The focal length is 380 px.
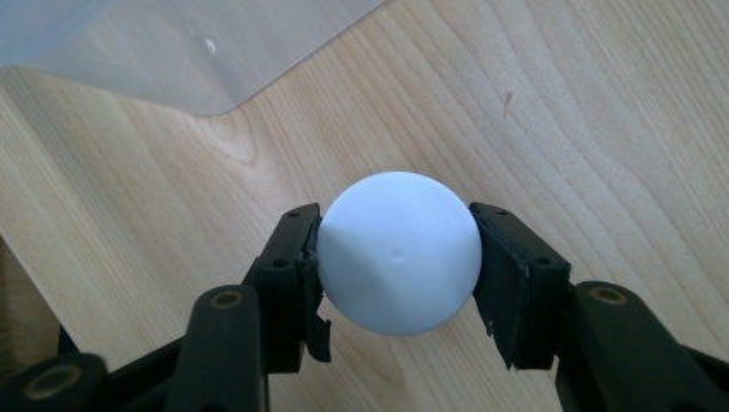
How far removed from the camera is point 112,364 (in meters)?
0.171

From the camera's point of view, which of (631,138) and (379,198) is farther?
(631,138)

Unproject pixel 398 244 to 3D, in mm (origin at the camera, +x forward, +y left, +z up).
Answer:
(89, -8, -9)

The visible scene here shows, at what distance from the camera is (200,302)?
0.068m

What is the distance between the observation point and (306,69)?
155 mm

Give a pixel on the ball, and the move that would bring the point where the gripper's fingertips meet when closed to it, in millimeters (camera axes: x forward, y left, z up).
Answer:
[396,251], offset (-24, 1, -4)

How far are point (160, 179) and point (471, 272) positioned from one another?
0.139 m

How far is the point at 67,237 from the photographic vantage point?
168 millimetres

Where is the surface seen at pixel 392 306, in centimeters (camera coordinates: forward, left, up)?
(8.8, -0.7, -2.4)

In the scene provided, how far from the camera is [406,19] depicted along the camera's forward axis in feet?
0.495

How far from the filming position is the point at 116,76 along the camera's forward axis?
0.530ft

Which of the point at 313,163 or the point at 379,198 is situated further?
the point at 313,163

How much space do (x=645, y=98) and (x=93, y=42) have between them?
0.757ft

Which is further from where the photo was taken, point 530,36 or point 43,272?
point 43,272

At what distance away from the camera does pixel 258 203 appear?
0.161 m

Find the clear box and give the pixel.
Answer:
(172, 52)

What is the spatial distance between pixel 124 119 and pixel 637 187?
21.7cm

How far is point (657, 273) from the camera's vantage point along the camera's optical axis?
0.150m

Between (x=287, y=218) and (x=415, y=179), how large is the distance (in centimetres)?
3.5
